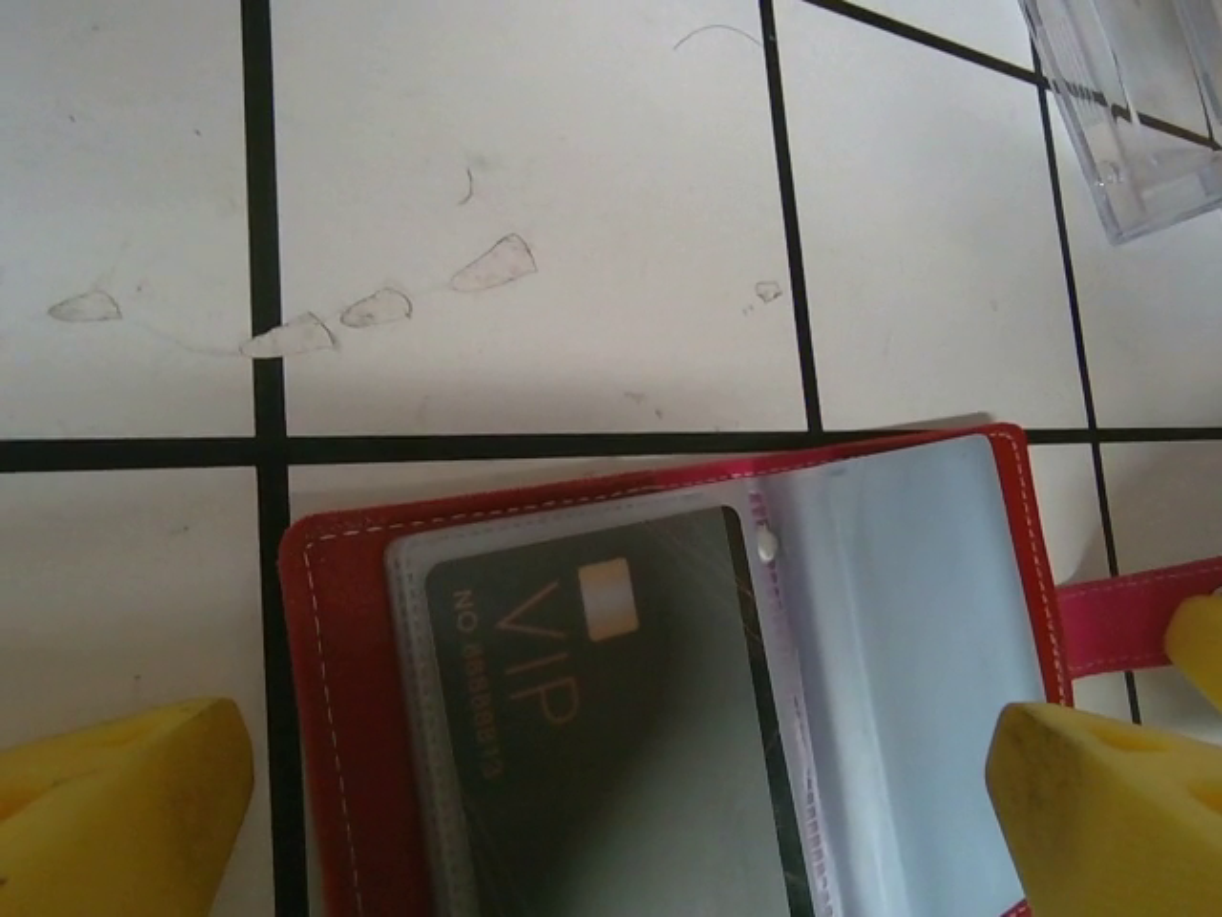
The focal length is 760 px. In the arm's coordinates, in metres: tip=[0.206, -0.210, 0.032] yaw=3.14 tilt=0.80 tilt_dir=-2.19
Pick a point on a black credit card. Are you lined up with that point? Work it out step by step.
Black credit card: at (592, 717)
Spot straight below the gripper: (567, 721)
Offset right in the image: about 0.004 m
Offset up in the image: about 0.000 m
Image right, in the arm's axes = (cos(yaw), sin(yaw)) = (cos(3.14), sin(3.14)) = (-1.000, 0.002)
Image up, in the arm's axes = (-sin(yaw), cos(yaw)) = (-0.002, -1.000)
Move = offset right * image right + offset up * image up = 0.004 * (-1.000, 0.002) + 0.000 * (-0.002, -1.000) = (-0.004, 0.000) m
New position = tip + move = (0.206, -0.210) + (-0.004, 0.000) = (0.202, -0.210) m
Length of the move = sqrt((-0.004)^2 + 0.000^2) = 0.004 m
Lined up (within 0.02 m)? 0.004 < 0.02, so yes
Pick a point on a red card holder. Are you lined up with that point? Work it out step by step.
Red card holder: at (342, 725)
Spot straight below the gripper: (567, 721)
Offset right in the image: about -0.030 m
Offset up in the image: about 0.001 m
Image right, in the arm's axes = (cos(yaw), sin(yaw)) = (cos(3.14), sin(3.14)) = (-1.000, 0.002)
Image up, in the arm's axes = (-sin(yaw), cos(yaw)) = (-0.002, -1.000)
Move = offset right * image right + offset up * image up = -0.030 * (-1.000, 0.002) + 0.001 * (-0.002, -1.000) = (0.030, -0.001) m
New position = tip + move = (0.206, -0.210) + (0.030, -0.001) = (0.236, -0.211) m
Length of the move = sqrt(0.030^2 + (-0.001)^2) = 0.030 m
Lined up (within 0.02 m)? 0.030 >= 0.02, so no
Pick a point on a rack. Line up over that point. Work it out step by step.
Rack: at (1146, 117)
Spot straight below the gripper: (567, 721)
Offset right in the image: about 0.203 m
Offset up in the image: about 0.162 m
Image right, in the arm's axes = (cos(yaw), sin(yaw)) = (cos(3.14), sin(3.14)) = (-1.000, 0.002)
Image up, in the arm's axes = (-sin(yaw), cos(yaw)) = (-0.002, -1.000)
Move = offset right * image right + offset up * image up = 0.203 * (-1.000, 0.002) + 0.162 * (-0.002, -1.000) = (-0.203, -0.162) m
New position = tip + move = (0.206, -0.210) + (-0.203, -0.162) = (0.003, -0.372) m
Length of the move = sqrt((-0.203)^2 + (-0.162)^2) = 0.260 m
Lined up to begin with (within 0.02 m)? 0.260 >= 0.02, so no
